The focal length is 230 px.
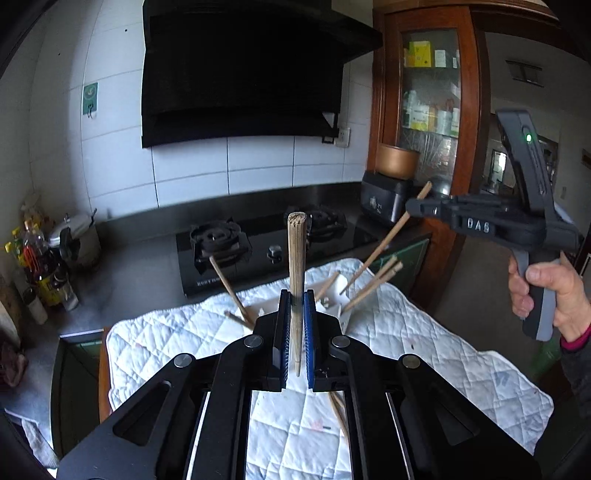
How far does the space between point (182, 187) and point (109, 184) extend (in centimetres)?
33.9

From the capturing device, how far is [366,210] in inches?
42.32

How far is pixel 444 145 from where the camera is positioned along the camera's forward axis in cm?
92.1

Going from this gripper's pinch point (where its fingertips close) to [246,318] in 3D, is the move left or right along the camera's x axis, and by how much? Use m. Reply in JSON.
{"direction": "left", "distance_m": 0.074}

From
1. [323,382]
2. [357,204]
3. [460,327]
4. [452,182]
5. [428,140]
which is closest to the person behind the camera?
[323,382]

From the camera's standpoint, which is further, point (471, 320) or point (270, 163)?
point (471, 320)

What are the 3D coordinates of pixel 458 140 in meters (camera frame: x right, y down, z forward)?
(0.756, -0.466, 0.806)

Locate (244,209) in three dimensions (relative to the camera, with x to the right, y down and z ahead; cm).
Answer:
(-25.0, -13.5, 103.4)

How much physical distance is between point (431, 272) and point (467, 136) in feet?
2.430

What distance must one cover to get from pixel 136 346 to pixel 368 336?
0.509 meters

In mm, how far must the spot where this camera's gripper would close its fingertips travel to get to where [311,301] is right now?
21

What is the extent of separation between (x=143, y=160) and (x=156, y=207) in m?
0.212

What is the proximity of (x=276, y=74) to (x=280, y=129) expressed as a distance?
255 mm

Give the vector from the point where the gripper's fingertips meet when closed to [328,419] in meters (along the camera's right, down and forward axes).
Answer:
(0.050, 0.258, 0.150)

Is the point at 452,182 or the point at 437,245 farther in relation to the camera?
the point at 437,245

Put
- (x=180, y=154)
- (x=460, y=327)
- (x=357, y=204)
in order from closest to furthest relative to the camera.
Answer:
1. (x=180, y=154)
2. (x=357, y=204)
3. (x=460, y=327)

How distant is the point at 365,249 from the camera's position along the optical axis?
2.754ft

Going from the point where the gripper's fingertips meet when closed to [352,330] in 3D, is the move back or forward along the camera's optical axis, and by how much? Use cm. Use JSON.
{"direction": "forward", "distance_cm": 33.3}

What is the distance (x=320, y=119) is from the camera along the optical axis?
3.241ft

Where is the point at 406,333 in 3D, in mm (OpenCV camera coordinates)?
(246, 216, 445)

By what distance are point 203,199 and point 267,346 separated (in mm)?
966

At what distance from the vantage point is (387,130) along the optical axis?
115.7 centimetres

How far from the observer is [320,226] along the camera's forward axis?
93.6cm

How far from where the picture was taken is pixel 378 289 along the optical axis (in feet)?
1.934

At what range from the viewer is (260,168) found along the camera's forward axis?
1.017 meters

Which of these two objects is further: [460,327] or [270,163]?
[460,327]

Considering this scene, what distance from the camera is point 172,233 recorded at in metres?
0.876
